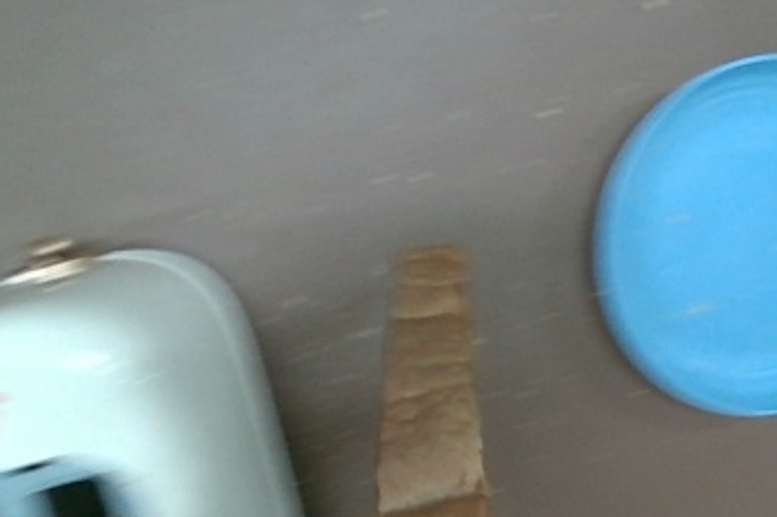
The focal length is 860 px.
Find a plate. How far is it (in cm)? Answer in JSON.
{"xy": [773, 231], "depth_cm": 48.8}
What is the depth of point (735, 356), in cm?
49.5
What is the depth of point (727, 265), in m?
0.486
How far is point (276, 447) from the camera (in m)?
0.460
